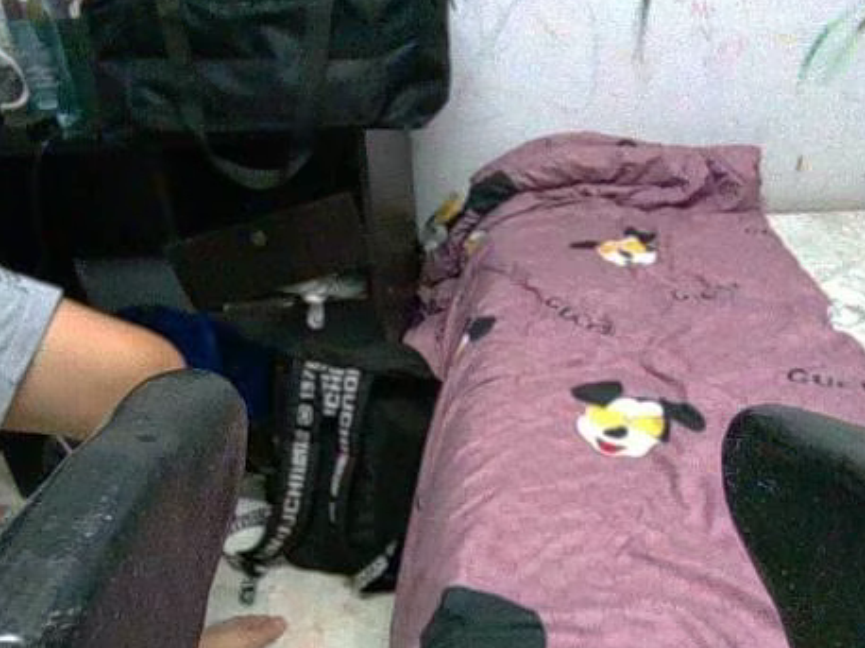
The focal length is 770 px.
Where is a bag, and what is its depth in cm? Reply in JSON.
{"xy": [297, 40], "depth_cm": 92.0}
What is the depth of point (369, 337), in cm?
116.2
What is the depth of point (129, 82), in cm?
95.6
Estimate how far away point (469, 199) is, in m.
1.323
